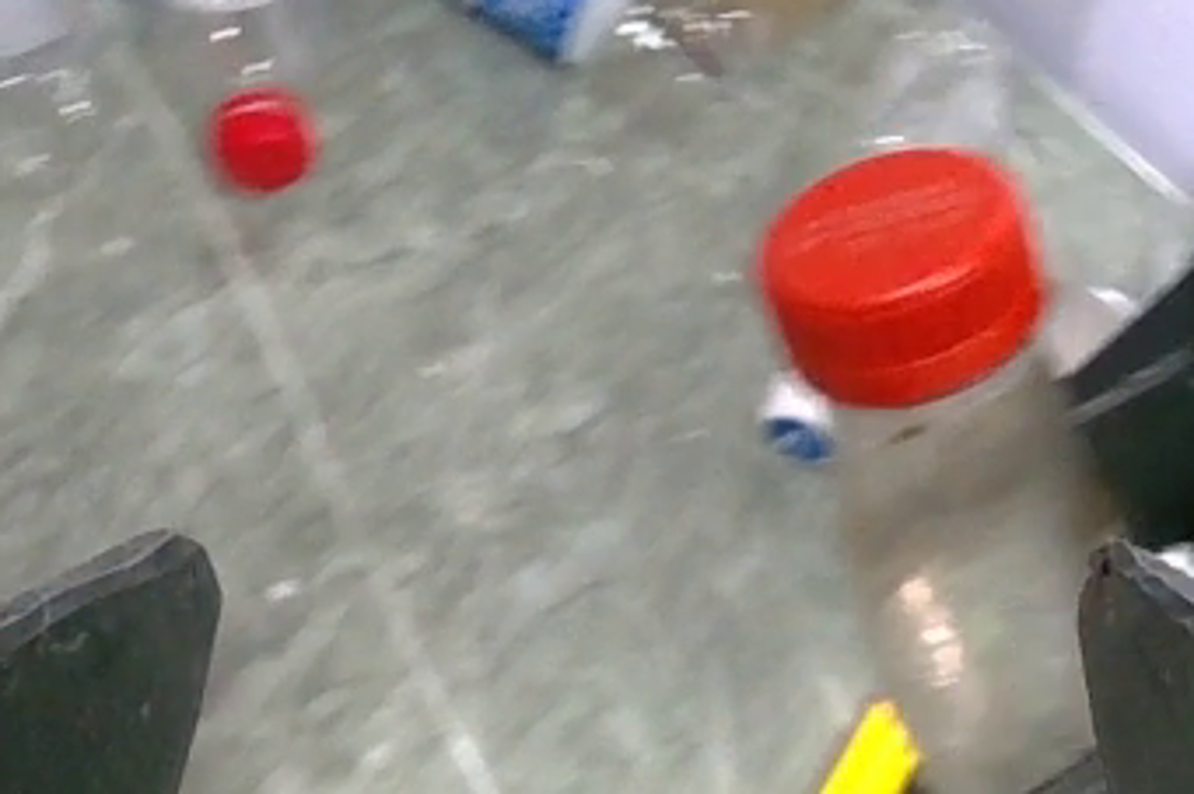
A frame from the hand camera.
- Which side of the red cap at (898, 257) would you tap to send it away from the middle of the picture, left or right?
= left
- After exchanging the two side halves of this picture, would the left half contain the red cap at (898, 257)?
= yes
